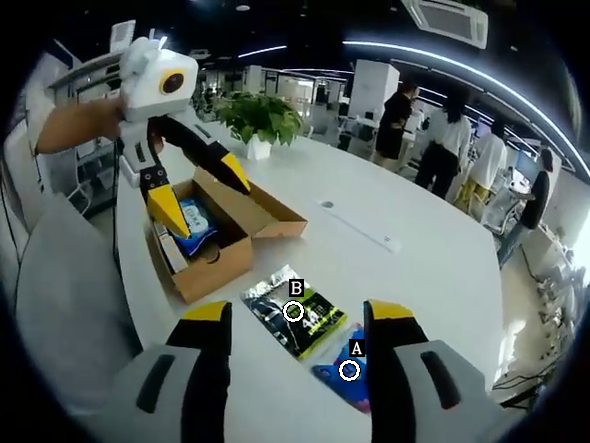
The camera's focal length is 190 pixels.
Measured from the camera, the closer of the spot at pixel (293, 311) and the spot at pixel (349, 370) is the spot at pixel (349, 370).
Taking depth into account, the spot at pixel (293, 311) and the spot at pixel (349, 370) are 143 millimetres apart.
